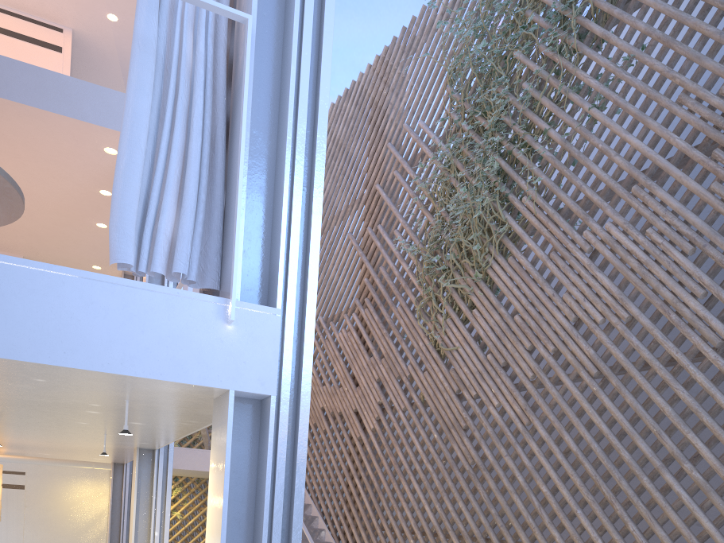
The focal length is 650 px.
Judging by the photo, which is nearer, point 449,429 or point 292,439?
point 292,439

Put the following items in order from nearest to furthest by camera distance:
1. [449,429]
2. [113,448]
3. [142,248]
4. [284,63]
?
[142,248] → [284,63] → [113,448] → [449,429]

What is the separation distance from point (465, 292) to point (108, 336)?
269 centimetres

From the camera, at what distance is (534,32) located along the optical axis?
12.7ft

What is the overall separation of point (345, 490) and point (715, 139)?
285cm

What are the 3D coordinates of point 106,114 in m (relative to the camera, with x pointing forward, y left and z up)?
(3.23, 1.08, 0.60)

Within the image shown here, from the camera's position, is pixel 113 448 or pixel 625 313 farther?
pixel 113 448

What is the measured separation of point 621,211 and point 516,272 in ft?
1.84

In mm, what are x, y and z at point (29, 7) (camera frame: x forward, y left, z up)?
(4577, 1884, 1376)

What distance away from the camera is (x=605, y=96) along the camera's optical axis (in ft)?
10.5

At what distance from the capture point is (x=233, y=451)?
1261mm

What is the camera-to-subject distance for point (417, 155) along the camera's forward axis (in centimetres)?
470

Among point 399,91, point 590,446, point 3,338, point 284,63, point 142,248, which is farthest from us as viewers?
point 399,91

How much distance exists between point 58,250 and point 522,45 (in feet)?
9.85

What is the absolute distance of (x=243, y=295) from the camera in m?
1.36

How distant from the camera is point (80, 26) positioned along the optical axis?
4.68m

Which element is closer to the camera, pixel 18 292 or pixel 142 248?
pixel 18 292

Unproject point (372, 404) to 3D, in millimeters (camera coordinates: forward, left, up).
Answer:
(4281, -66, -817)

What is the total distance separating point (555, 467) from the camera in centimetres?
286

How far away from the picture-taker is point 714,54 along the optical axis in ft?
9.40

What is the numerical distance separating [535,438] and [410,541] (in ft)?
5.91

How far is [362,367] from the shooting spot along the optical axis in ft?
14.8

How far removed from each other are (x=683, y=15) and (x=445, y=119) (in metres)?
1.37
